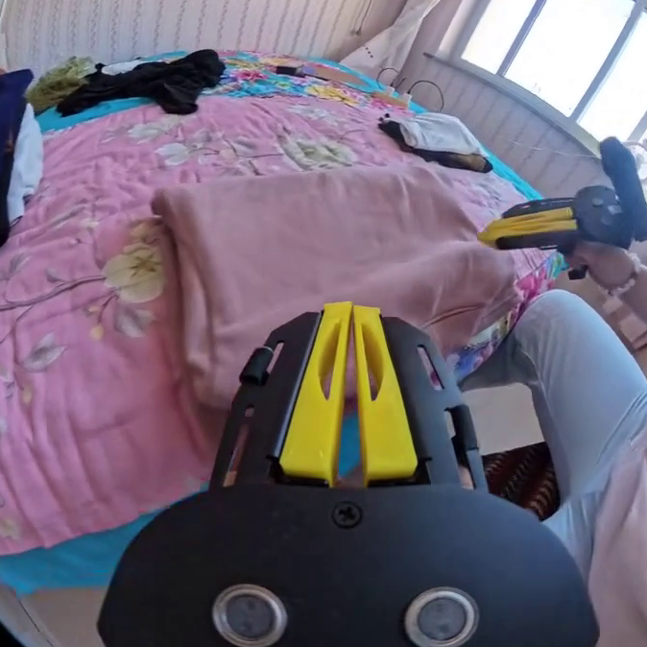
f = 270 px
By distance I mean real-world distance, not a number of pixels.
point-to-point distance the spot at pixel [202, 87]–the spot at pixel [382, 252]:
90 cm
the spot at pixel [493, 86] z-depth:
115 cm
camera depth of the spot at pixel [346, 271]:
33 cm
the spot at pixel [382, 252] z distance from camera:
36 cm
